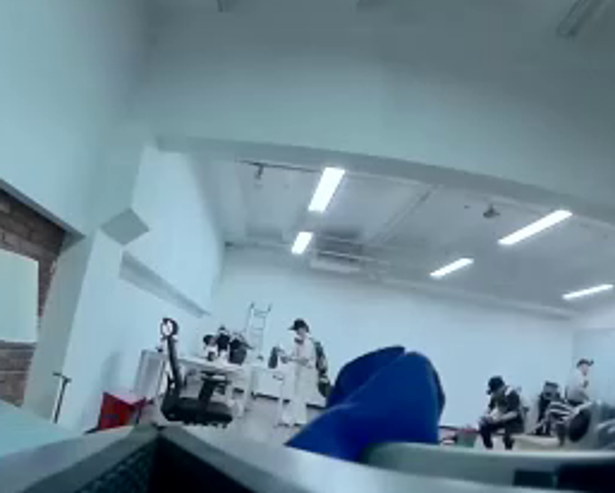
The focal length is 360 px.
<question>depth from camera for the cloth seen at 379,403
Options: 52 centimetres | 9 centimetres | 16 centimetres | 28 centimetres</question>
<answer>16 centimetres</answer>
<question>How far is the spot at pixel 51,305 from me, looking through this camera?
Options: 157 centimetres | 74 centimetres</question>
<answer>157 centimetres</answer>
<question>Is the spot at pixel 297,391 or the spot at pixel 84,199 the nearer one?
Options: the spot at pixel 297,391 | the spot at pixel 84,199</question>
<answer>the spot at pixel 84,199</answer>
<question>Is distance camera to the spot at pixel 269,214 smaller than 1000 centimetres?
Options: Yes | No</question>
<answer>Yes</answer>
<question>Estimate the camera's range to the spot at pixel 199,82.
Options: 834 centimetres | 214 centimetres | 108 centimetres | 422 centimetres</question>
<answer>214 centimetres</answer>
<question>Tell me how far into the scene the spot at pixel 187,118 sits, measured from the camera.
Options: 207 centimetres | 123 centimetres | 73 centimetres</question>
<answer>207 centimetres</answer>
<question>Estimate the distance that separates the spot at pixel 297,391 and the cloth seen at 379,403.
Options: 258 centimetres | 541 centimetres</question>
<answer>541 centimetres</answer>
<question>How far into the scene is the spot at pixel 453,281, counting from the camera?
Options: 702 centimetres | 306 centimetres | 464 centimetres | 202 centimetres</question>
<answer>702 centimetres</answer>
